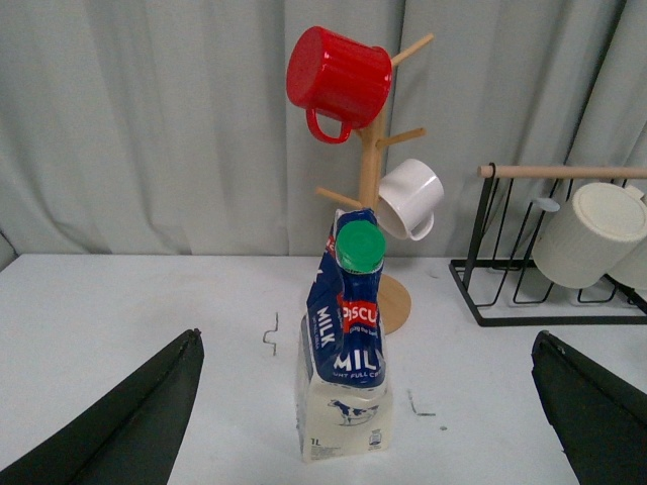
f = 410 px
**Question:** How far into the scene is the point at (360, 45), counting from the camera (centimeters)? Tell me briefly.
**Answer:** In this image, the depth of the point at (360, 45) is roughly 33.7 centimeters.

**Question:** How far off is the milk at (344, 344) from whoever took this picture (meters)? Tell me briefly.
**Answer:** Looking through the camera, the milk at (344, 344) is about 0.258 meters away.

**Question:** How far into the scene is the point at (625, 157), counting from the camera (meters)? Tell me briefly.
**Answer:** Along the camera's viewing axis, the point at (625, 157) is 0.497 meters out.

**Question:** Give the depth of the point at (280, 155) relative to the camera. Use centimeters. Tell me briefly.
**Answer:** From the lens, the point at (280, 155) is about 50.0 centimeters away.

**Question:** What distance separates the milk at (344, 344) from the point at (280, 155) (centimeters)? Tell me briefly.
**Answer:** The milk at (344, 344) and the point at (280, 155) sit about 30.7 centimeters from each other.

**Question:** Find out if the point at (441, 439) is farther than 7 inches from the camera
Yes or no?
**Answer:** yes

